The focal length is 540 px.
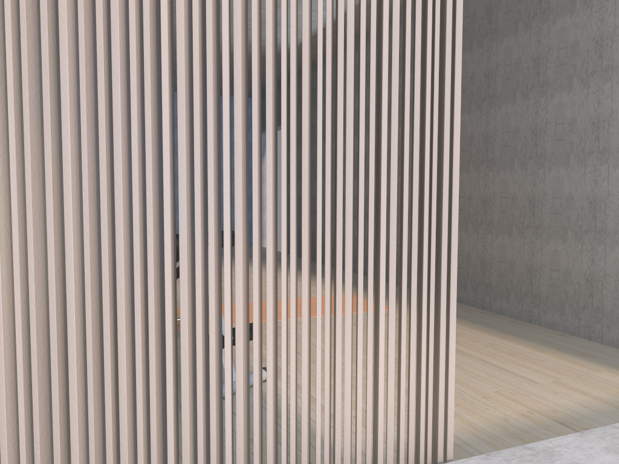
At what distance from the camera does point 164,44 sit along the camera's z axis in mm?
1033

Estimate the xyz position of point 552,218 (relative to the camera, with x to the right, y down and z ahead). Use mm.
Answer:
(1677, -94, 3703)

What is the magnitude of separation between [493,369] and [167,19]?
2.50 meters

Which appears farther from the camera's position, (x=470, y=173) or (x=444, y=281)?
(x=470, y=173)

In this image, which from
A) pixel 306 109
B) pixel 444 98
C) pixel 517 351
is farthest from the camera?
pixel 517 351

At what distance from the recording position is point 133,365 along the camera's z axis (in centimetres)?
107

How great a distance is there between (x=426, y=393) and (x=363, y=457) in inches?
26.0

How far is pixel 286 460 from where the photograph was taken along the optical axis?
119 centimetres

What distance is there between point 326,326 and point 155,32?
0.71 metres

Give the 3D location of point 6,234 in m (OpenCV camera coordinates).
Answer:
(-0.54, 0.00, 0.96)

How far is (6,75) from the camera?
935mm

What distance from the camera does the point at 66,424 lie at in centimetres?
103

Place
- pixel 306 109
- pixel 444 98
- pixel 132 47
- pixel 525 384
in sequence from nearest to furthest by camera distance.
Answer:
1. pixel 132 47
2. pixel 306 109
3. pixel 444 98
4. pixel 525 384

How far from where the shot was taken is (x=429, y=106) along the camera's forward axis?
128 cm

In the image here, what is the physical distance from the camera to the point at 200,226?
1.08 meters

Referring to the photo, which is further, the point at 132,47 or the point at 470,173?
the point at 470,173

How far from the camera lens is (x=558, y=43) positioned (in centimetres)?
362

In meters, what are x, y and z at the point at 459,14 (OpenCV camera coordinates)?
(0.36, -0.53, 1.30)

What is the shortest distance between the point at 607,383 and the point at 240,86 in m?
2.48

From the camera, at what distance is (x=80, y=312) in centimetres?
102

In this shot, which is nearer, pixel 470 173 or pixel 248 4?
pixel 470 173

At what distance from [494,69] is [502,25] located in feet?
1.08

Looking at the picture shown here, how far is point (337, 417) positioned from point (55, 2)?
103cm
